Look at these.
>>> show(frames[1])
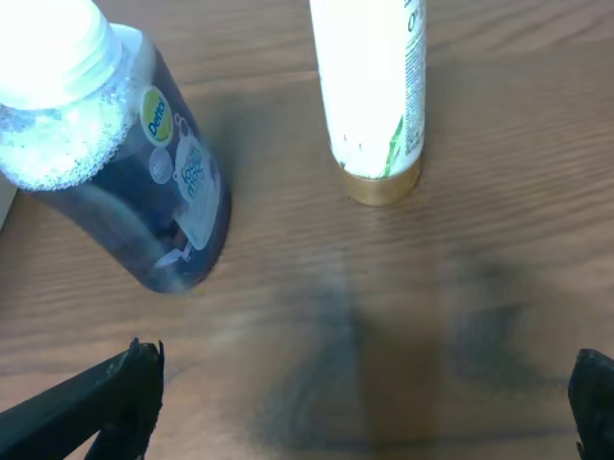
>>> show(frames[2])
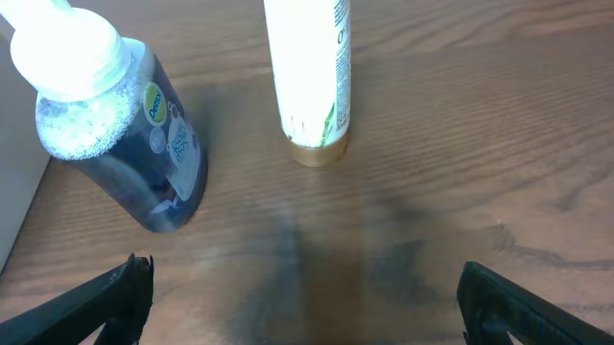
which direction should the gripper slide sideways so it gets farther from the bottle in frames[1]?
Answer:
Right.
